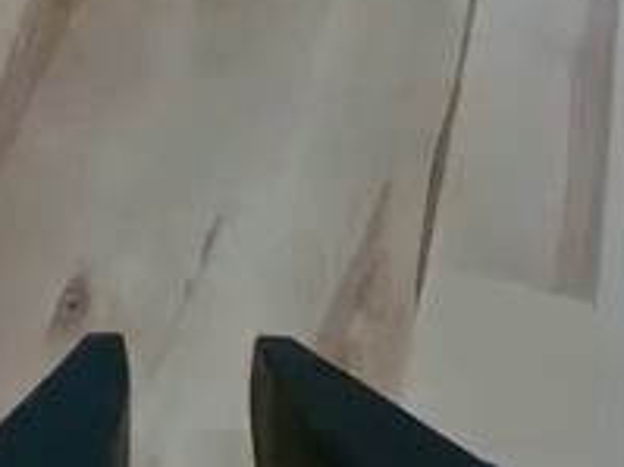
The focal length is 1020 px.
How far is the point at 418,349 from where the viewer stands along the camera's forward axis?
265 mm

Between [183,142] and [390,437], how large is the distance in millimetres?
217

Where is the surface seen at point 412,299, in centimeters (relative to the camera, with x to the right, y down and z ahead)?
(2.4, 1.7, 27.3)

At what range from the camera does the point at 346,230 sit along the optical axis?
11.12 inches

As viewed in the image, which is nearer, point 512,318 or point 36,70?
point 512,318

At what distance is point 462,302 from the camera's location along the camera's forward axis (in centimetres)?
27.5

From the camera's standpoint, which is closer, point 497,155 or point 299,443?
point 299,443

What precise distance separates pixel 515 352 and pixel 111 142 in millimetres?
121

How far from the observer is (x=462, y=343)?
0.27 m

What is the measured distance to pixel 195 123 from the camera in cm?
29.6

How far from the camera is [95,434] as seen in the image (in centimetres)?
7.9

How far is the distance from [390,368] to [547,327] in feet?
0.14

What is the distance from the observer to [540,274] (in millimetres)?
284

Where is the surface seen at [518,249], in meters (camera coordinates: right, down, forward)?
(0.053, 0.004, 0.288)

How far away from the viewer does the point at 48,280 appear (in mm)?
259

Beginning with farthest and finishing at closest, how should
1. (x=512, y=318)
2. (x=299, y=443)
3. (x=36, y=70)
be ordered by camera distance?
1. (x=36, y=70)
2. (x=512, y=318)
3. (x=299, y=443)

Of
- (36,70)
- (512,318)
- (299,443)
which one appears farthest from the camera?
(36,70)

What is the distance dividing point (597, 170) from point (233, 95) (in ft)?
0.34

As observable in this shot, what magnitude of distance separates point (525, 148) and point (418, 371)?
0.271 ft

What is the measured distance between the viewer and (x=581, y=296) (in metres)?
0.28

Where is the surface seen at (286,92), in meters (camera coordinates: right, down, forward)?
(-0.008, -0.042, 0.308)

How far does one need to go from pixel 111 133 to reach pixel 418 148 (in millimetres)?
88

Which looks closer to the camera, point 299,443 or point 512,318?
point 299,443
